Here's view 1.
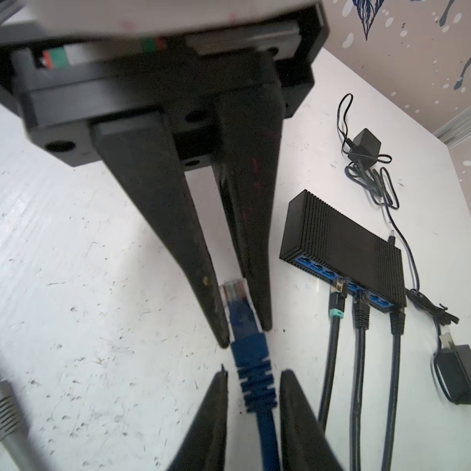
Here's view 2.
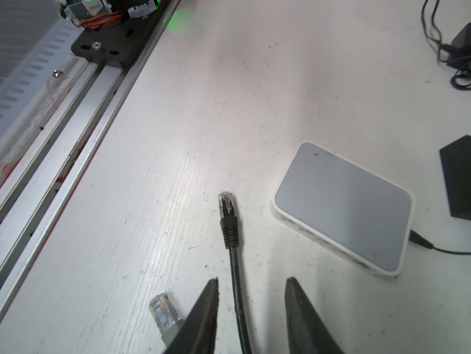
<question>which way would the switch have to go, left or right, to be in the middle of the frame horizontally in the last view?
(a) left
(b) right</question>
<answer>(a)</answer>
